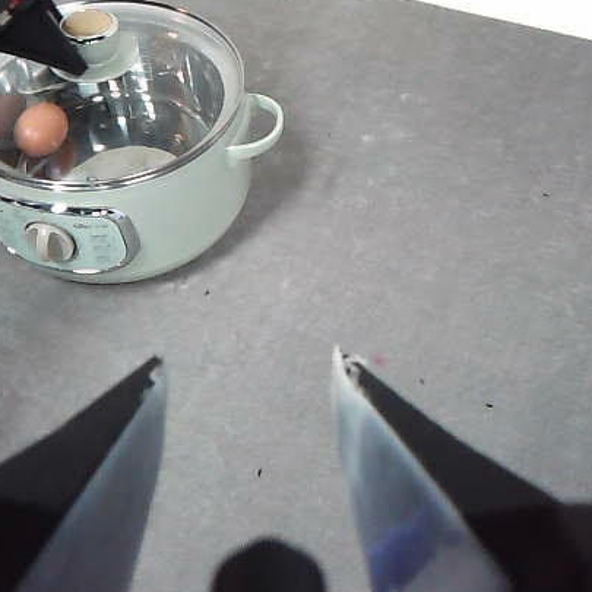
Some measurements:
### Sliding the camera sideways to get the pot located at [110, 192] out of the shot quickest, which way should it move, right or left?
Right

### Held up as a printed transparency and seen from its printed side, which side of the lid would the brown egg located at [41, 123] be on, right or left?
Left

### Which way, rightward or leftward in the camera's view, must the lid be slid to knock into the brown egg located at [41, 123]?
Leftward

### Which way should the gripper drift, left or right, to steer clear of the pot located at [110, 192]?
Right

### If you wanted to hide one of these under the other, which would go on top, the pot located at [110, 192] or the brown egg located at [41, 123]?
The pot

